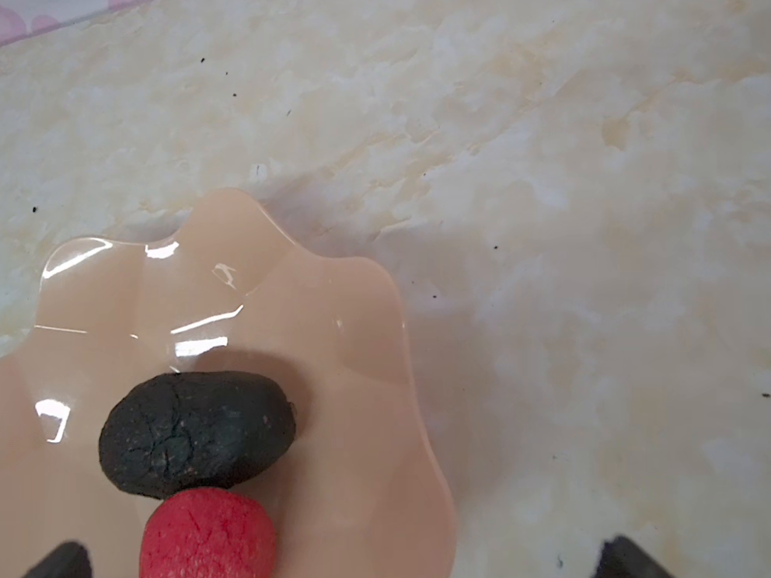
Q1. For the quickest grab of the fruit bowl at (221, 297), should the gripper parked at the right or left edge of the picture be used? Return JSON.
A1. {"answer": "left"}

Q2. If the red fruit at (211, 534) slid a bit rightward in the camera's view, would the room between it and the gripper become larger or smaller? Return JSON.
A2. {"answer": "smaller"}

